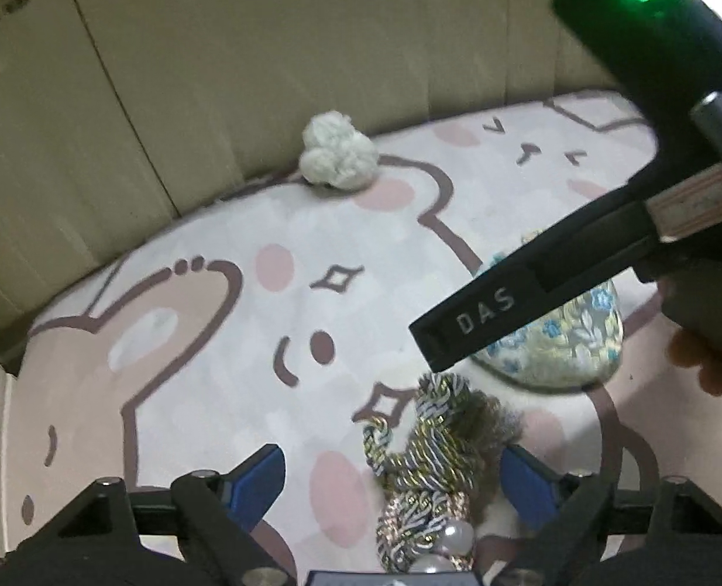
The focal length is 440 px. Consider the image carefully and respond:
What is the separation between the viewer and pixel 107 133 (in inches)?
11.35

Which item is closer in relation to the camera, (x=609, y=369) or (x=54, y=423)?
(x=609, y=369)

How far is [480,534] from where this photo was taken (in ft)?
0.55

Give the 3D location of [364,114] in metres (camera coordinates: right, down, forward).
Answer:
(0.001, -0.159, 0.374)

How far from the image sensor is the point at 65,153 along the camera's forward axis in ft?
0.92

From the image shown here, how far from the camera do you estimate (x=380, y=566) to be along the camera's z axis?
167mm

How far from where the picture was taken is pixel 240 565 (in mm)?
62

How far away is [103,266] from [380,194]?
10.05 inches

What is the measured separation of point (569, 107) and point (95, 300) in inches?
19.09

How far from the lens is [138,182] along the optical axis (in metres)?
0.33

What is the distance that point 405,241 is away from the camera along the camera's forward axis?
29.9 centimetres

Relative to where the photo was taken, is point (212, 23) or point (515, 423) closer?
point (515, 423)

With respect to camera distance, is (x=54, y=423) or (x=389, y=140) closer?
(x=54, y=423)

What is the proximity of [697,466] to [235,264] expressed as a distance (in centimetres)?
31.7

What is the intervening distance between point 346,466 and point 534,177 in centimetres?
26.3

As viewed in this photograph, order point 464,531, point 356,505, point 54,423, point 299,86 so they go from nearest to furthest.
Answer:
point 464,531, point 356,505, point 54,423, point 299,86

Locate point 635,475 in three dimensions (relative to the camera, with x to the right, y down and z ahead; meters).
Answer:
(0.130, 0.083, 0.169)

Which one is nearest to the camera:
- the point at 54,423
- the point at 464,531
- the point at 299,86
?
the point at 464,531

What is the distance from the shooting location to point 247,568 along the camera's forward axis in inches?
2.42

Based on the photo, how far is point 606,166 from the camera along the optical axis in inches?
13.12

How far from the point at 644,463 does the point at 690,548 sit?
5.85 inches

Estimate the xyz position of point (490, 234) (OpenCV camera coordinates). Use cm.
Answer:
(8.7, -4.1, 29.3)

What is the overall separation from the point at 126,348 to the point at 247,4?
0.26 m
